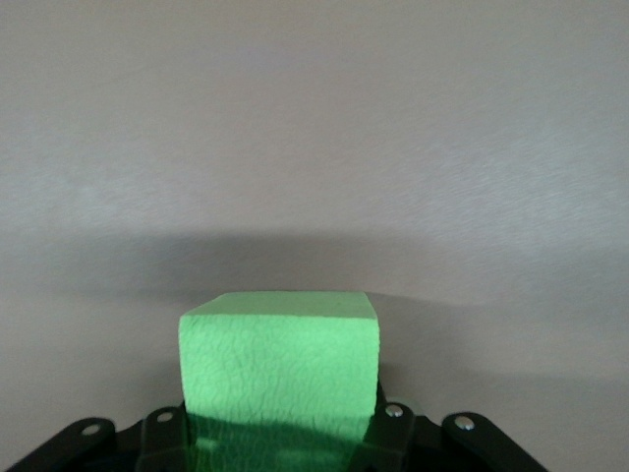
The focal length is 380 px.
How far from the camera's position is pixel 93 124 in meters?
0.185

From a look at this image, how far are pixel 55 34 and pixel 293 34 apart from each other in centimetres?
12.0

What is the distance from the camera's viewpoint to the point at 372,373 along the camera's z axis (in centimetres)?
10.7

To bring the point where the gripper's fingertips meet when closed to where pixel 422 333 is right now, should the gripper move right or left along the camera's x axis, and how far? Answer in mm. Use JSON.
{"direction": "right", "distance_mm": 56}

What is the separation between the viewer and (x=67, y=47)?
0.186 metres

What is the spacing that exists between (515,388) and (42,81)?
0.264 meters

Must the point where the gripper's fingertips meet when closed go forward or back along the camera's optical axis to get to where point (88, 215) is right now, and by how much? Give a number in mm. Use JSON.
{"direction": "forward", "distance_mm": 21}

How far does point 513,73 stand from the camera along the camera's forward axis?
15.8cm

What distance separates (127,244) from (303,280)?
0.088m

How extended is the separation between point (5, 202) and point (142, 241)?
0.078 metres

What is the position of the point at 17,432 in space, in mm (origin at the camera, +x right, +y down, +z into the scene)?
(-151, 98, 191)

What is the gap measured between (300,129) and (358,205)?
0.043 m

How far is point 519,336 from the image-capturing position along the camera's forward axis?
0.159 metres

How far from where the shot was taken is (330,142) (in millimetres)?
169

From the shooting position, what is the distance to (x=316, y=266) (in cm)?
17.1

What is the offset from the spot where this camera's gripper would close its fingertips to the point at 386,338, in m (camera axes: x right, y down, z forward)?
(0.041, -0.015, 0.003)

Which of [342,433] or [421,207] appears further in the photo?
[421,207]

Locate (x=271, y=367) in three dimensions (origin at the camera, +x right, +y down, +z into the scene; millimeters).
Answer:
(-13, 37, 108)

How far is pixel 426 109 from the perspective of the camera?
0.537 ft

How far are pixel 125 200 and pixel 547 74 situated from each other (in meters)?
0.197

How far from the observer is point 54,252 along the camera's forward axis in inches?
7.39

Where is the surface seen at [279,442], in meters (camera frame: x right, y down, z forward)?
(-0.011, 0.059, 0.109)

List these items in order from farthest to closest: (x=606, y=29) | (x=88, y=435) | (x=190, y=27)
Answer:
(x=190, y=27) > (x=606, y=29) > (x=88, y=435)

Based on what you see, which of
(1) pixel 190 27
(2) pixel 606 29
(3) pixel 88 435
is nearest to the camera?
(3) pixel 88 435

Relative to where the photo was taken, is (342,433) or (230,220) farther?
(230,220)

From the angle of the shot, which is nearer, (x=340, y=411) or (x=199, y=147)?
(x=340, y=411)

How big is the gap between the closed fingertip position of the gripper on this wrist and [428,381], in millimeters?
59
